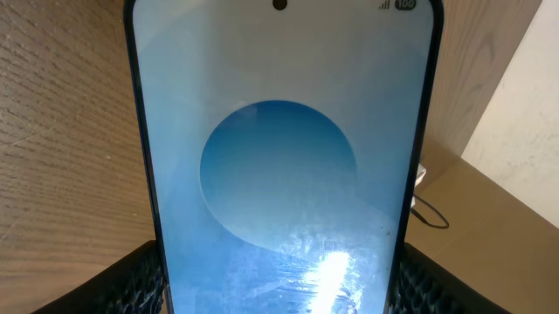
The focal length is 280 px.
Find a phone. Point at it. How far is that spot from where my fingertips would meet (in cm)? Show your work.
Where the fingertips would meet: at (278, 257), depth ≈ 9.5 cm
Phone: at (284, 84), depth ≈ 7.1 cm
Forward = object depth - fingertip depth = 7.1 - 9.5 = -2.4 cm
Right of the fingertips ≈ 0.2 cm
Down from the fingertips ≈ -5.2 cm
Distance = sqrt(forward^2 + right^2 + down^2) = sqrt((-2.4)^2 + 0.2^2 + (-5.2)^2) = 5.7 cm
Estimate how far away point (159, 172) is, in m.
0.08
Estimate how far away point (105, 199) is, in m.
0.17
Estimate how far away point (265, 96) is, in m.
0.07
